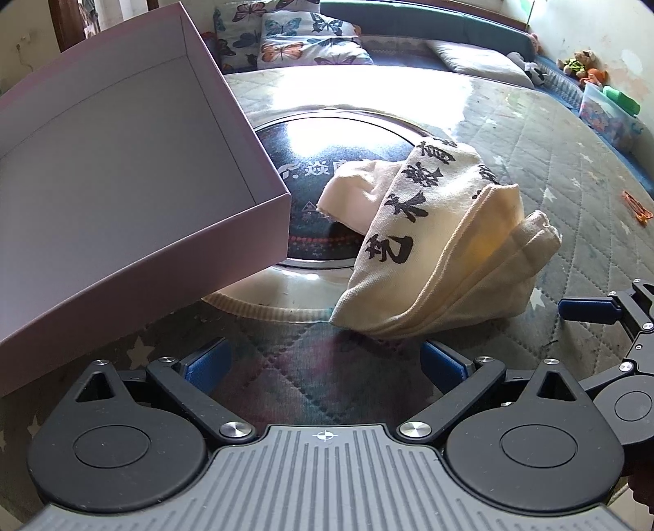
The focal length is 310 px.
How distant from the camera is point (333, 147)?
32.3cm

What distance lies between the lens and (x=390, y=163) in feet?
0.746

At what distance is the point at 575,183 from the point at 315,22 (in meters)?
1.595

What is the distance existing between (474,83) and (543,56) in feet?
6.677

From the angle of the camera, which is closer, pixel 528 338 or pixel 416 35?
pixel 528 338

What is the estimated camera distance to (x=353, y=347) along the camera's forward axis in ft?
0.635

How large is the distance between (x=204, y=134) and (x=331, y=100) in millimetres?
221

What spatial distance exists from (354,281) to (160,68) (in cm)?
34.2

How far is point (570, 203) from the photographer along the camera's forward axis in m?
0.276

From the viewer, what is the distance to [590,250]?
23.4 centimetres

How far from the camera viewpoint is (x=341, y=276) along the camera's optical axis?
226mm

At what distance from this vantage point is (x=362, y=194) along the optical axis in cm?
22.4

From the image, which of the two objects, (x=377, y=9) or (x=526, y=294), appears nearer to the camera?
(x=526, y=294)

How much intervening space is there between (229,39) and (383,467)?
187.4cm

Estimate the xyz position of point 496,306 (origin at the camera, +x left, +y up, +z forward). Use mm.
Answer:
(-103, -23, 164)

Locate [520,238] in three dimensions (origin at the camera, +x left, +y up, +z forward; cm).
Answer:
(-11.1, 1.7, 15.0)

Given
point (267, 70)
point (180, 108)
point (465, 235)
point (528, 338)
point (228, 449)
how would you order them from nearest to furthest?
point (228, 449) → point (465, 235) → point (528, 338) → point (180, 108) → point (267, 70)

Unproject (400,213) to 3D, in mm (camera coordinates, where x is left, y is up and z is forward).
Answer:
(-45, 34, 181)

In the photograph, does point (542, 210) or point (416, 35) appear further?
point (416, 35)

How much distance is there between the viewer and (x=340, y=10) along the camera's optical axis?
4.344ft

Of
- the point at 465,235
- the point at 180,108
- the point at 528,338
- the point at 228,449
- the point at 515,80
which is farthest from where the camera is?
the point at 515,80

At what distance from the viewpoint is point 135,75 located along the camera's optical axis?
10.28 inches
